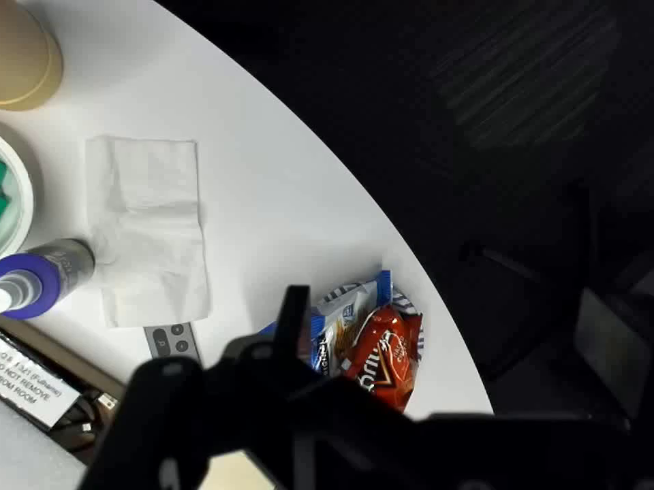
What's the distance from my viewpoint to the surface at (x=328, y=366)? 0.524 m
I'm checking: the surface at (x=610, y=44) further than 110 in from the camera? no
